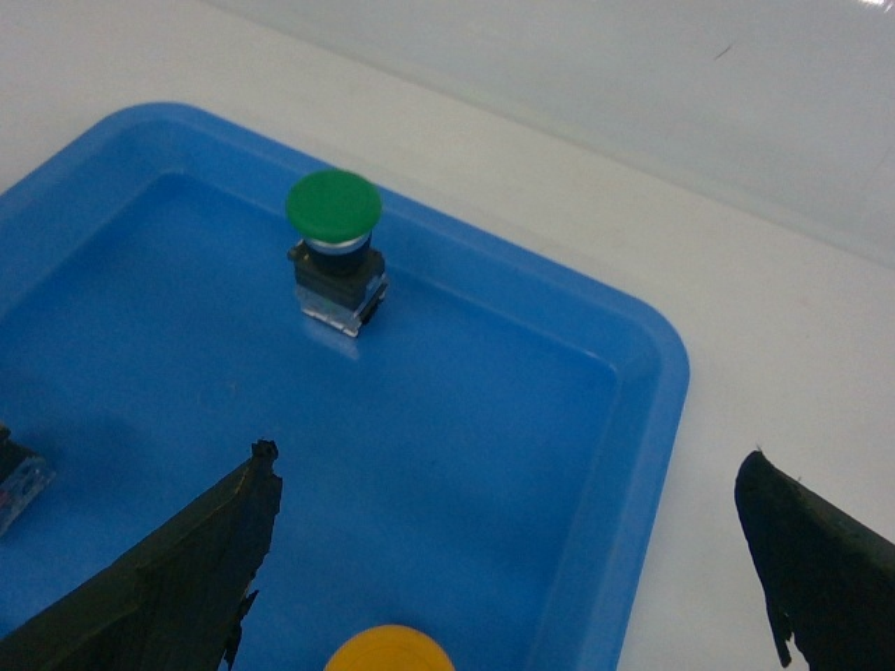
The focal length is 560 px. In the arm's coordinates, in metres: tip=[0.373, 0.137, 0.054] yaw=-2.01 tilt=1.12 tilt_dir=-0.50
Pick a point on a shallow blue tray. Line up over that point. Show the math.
Shallow blue tray: at (477, 448)
Going straight down, the gripper lands at: (440, 610)
Gap right in the image ≈ 0.015 m
Gap up in the image ≈ 0.069 m
Image right, in the arm's axes = (cos(yaw), sin(yaw)) = (cos(-2.01), sin(-2.01)) = (-0.425, -0.905)
Image up, in the arm's axes = (-sin(yaw), cos(yaw)) = (0.905, -0.425)
Move = gap right × image right + gap up × image up = 0.015 × (-0.425, -0.905) + 0.069 × (0.905, -0.425) = (0.056, -0.043) m
New position = tip + move = (0.373, 0.137) + (0.056, -0.043) = (0.429, 0.094) m
Distance to move = √(0.056² + (-0.043)²) = 0.071 m
Already lined up (within 0.02 m)? 0.071 ≥ 0.02, so no
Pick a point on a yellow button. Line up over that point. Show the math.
Yellow button: at (389, 646)
Going straight down, the gripper lands at: (440, 610)
Gap right in the image ≈ -0.019 m
Gap up in the image ≈ -0.016 m
Image right, in the arm's axes = (cos(yaw), sin(yaw)) = (cos(-2.01), sin(-2.01)) = (-0.425, -0.905)
Image up, in the arm's axes = (-sin(yaw), cos(yaw)) = (0.905, -0.425)
Move = gap right × image right + gap up × image up = -0.019 × (-0.425, -0.905) + (-0.016) × (0.905, -0.425) = (-0.006, 0.024) m
New position = tip + move = (0.373, 0.137) + (-0.006, 0.024) = (0.367, 0.161) m
Distance to move = √((-0.006)² + 0.024²) = 0.025 m
Already lined up (within 0.02 m)? 0.025 ≥ 0.02, so no
